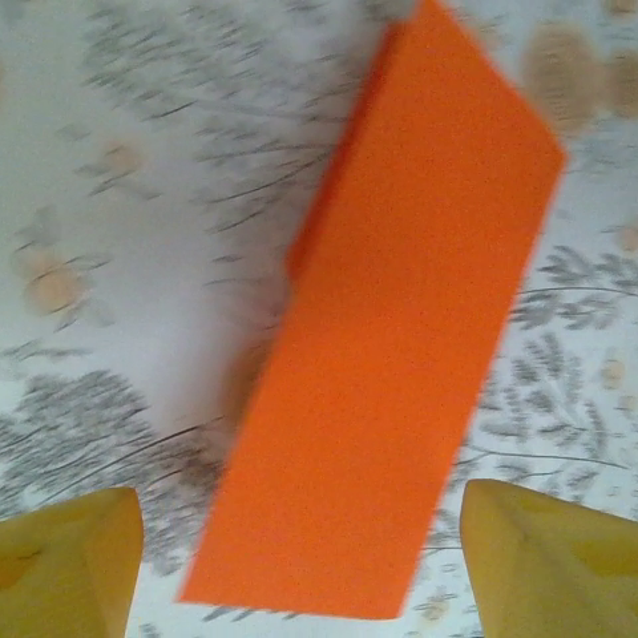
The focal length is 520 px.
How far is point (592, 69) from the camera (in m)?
0.22
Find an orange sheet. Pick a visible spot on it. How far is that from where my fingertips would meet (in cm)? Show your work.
Where the fingertips would meet: at (301, 509), depth: about 9.4 cm
Orange sheet: at (427, 225), depth: about 17.3 cm
Ahead = object depth - fingertip depth = 17.3 - 9.4 = 7.9 cm
Right of the fingertips: about 4.3 cm
Down from the fingertips: about -6.6 cm
Total distance = sqrt(ahead^2 + right^2 + down^2) = sqrt(7.9^2 + 4.3^2 + (-6.6)^2) = 11.2 cm
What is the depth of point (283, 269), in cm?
17.3
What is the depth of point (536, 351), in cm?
21.7
